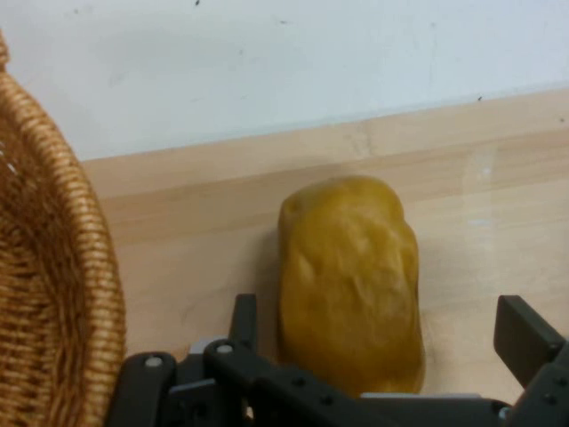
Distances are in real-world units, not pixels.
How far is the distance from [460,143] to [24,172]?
19.4 cm

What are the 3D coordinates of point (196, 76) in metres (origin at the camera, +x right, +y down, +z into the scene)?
(-0.045, -0.070, 0.276)

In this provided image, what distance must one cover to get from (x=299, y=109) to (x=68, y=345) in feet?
0.497

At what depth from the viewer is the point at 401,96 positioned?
0.275 meters

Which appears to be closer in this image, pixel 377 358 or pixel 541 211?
pixel 377 358

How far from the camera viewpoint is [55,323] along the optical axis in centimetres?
22.3

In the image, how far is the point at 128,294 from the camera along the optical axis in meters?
0.234

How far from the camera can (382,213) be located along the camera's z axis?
197 millimetres

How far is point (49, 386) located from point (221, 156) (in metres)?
0.122

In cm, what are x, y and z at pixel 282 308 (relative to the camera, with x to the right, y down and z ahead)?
(-0.1, 3.4, 19.2)

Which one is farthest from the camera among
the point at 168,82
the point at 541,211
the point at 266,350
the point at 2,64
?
the point at 168,82

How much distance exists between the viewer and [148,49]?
28.0cm

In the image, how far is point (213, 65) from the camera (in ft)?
0.913

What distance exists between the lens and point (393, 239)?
0.630ft

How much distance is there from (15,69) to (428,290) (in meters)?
0.231

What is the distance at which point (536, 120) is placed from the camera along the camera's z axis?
262 mm

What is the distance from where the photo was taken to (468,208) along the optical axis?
248 mm

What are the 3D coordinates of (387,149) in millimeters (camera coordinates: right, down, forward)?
(49, -30, 256)

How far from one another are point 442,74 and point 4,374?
24.4 centimetres

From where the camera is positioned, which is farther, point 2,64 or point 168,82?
point 168,82

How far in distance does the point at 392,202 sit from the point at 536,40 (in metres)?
0.151

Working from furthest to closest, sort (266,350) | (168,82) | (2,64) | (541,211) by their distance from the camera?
(168,82)
(541,211)
(266,350)
(2,64)

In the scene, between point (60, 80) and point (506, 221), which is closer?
point (506, 221)
